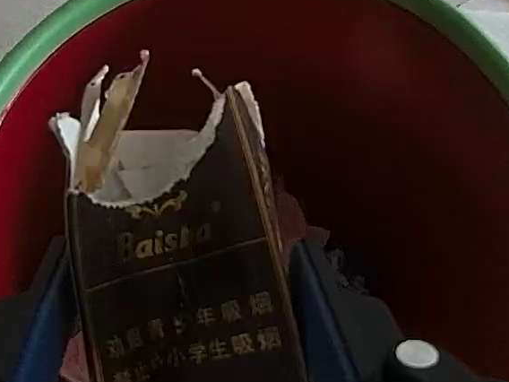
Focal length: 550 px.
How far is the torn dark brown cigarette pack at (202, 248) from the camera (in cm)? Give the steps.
True size ≈ 4.2 cm
Opposite edges: (72, 266), (278, 239)
Size in the image = √((278 - 72)² + (266 - 239)²) = 208 px
Distance from the camera = focal length × true size / size in the image = 550 × 4.2 / 208 = 11.1 cm
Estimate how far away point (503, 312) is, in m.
0.195
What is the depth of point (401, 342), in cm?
8.2
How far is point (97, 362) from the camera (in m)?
0.099
